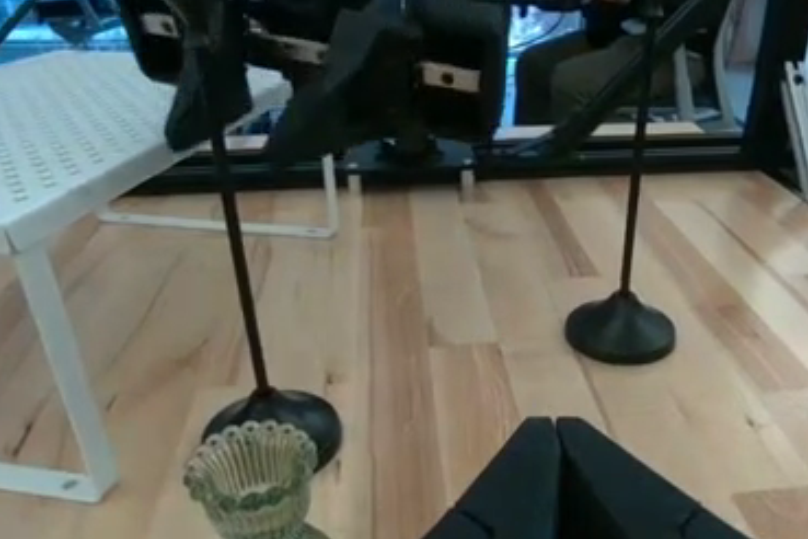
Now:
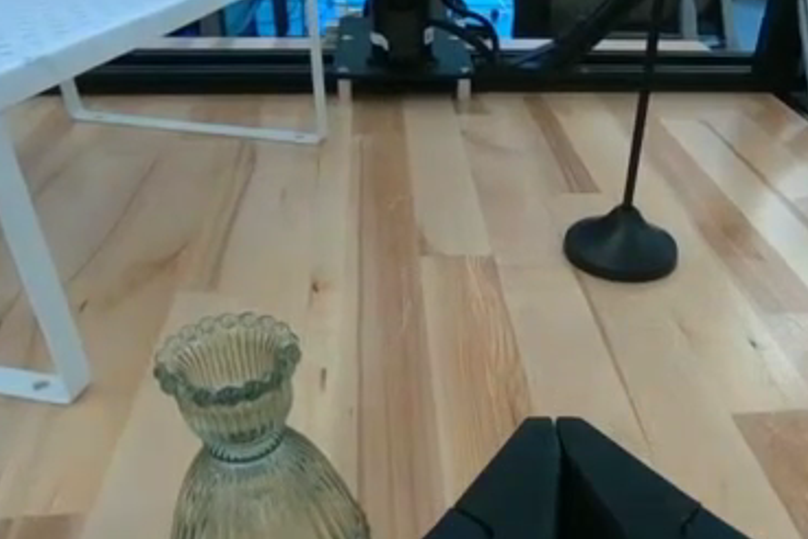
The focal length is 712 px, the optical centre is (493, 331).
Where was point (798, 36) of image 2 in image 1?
[783, 117]
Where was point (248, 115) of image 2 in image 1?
[263, 211]
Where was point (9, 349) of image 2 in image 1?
[41, 449]
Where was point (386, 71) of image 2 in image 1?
[393, 165]
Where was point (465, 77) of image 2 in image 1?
[468, 168]
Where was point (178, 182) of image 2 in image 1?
[198, 280]
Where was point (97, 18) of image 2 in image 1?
[129, 145]
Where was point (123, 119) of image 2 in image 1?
[147, 220]
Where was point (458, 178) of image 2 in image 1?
[464, 267]
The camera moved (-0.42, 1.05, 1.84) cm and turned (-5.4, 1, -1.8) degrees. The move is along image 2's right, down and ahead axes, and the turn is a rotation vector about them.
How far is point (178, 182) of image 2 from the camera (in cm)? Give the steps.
In image 1: (198, 280)
Lens distortion: small
With the camera's turn undone = (198, 280) rotated by (5.4, -1, 1.8) degrees = (183, 202)
Parallax in y = 202 - 182 = 20 px
Pixels from centre = 202 - 331 = -129 px
Depth = (focal length * move down - pixels from centre * move ahead) / parallax = (712 * 1.05 - (-129) * 1.84) / 20 = (747.6 - (-237.36)) / 20 = 984.96 / 20 = 49.2 cm
